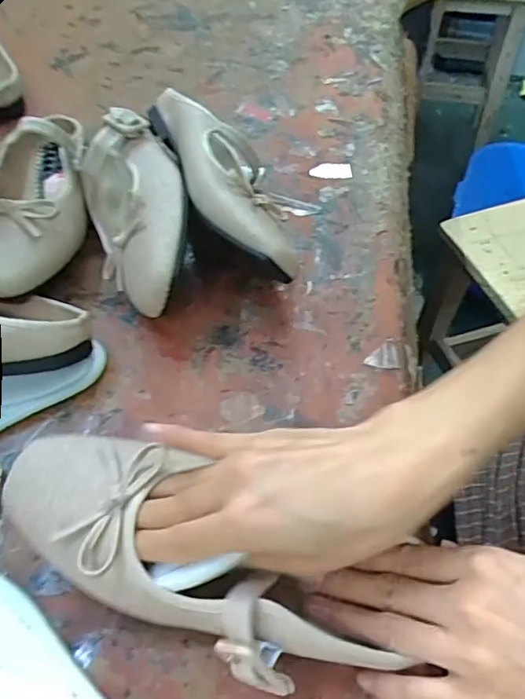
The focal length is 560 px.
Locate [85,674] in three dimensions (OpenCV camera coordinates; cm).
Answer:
(-9.1, 16.7, 28.6)

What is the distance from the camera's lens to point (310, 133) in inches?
22.95

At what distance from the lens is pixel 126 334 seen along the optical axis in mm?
423

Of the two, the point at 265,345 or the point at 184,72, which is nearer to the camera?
the point at 265,345

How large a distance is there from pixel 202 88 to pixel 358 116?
7.03 inches

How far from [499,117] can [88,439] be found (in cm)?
184.8

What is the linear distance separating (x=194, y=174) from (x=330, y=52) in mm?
391

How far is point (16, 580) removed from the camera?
313 millimetres

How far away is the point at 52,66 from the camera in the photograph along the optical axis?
687 mm

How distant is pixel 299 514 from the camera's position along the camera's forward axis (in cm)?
24.4

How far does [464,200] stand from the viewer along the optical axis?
1271mm

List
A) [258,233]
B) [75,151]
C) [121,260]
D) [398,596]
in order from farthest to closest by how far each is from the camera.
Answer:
[75,151] → [121,260] → [258,233] → [398,596]

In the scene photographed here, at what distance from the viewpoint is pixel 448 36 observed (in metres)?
1.72

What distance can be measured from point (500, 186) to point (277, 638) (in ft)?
4.34

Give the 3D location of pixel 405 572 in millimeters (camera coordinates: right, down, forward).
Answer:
(73, 115, 285)

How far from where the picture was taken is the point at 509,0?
4.289ft

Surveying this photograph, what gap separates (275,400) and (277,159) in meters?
0.29

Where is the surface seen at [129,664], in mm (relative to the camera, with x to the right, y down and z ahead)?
(-70, 166, 293)

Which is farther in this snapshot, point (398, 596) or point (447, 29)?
point (447, 29)

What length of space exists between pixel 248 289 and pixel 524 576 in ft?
0.93

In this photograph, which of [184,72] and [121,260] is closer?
[121,260]

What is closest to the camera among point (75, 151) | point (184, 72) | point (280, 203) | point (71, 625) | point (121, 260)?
point (71, 625)

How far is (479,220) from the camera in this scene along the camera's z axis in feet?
2.58
